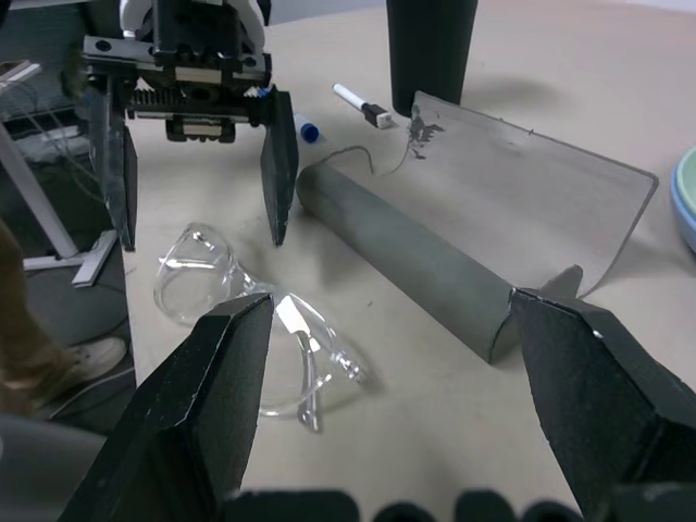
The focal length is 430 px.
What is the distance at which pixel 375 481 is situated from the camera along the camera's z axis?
0.454 ft

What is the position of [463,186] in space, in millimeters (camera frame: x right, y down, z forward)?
(74, -46, 262)

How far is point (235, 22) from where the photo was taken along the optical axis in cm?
18.5

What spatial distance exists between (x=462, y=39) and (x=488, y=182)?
154mm

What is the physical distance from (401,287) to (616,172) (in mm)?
105

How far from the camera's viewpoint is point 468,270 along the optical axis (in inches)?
6.69

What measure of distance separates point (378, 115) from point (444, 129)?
0.103 m

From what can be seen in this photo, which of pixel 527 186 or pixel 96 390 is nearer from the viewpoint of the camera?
pixel 527 186

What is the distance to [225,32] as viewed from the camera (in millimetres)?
181

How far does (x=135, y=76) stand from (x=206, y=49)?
36 mm

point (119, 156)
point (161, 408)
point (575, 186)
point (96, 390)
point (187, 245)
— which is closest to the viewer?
point (161, 408)

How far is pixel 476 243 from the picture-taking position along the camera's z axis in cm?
22.9

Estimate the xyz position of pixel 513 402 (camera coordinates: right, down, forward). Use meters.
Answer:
(0.063, 0.052, 0.156)

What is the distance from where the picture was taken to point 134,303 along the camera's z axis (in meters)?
0.211

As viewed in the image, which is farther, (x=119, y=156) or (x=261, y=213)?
(x=261, y=213)

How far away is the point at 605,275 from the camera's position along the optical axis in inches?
7.88

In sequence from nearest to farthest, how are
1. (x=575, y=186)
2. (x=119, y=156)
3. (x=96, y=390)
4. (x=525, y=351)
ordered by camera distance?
(x=525, y=351), (x=119, y=156), (x=575, y=186), (x=96, y=390)

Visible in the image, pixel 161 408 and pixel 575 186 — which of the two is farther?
pixel 575 186

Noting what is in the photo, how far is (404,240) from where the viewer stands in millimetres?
189

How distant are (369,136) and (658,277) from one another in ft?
0.720

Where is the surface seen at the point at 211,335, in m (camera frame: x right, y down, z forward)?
(-0.023, 0.013, 0.074)

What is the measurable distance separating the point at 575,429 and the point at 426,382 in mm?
93

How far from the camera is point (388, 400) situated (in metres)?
0.161
